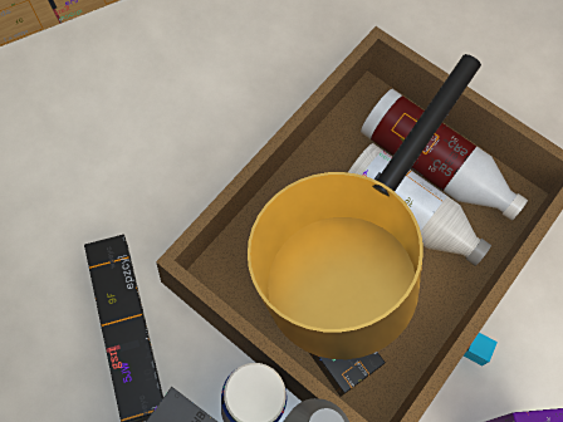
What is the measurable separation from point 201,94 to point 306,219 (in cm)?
23.0

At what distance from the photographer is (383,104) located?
0.85m

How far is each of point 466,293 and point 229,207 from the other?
28.9 cm

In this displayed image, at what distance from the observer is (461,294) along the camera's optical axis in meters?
0.84

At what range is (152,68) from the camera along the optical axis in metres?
0.92

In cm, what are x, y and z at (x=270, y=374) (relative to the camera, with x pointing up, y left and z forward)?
(-15.2, 1.0, 67.7)

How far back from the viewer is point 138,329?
0.76 meters

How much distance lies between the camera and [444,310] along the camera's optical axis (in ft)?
2.72

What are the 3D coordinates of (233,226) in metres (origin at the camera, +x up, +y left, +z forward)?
(-0.018, 0.057, 0.845)

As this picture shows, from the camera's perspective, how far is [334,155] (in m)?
0.89

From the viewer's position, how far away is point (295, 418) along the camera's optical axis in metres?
0.63

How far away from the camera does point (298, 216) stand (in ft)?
2.61

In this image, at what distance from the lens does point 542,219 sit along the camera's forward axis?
2.630 ft

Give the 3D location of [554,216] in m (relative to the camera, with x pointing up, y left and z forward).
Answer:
(-0.005, -0.299, 0.804)
